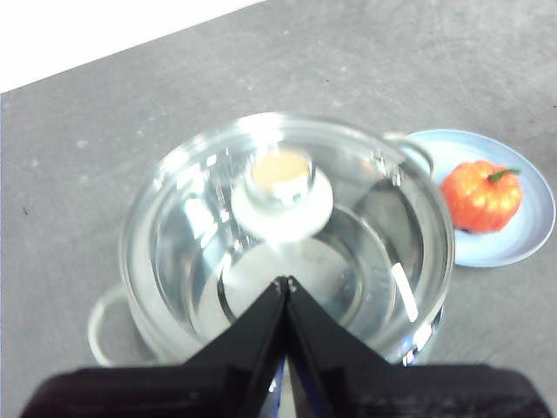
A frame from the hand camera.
Prompt: Please identify which of pixel 479,23 and the pumpkin at 480,193 is nearest the camera. Reply in plain English.
Response: The closer one is the pumpkin at 480,193.

Prompt: Estimate the camera's range to pixel 394,252. A rough figure will do. Reply in plain English.
Response: Estimated at 34 centimeters.

Prompt: Give me the depth of pixel 332,278. A rough figure will do. Reply in plain English.
Response: It's roughly 38 centimeters from the lens.

Prompt: Is pixel 533,31 more than 43 centimeters from where the picture was taken? (yes/no)
Response: Yes

Prompt: Which is the more distant of pixel 530,333 and pixel 31,245? Reply in plain English.
Response: Pixel 31,245 sits farther back.

Prompt: I want to know how far the pumpkin at 480,193 is from pixel 394,252. A rough figure will do. Reply in plain English.
Response: Roughly 13 centimeters in a straight line.

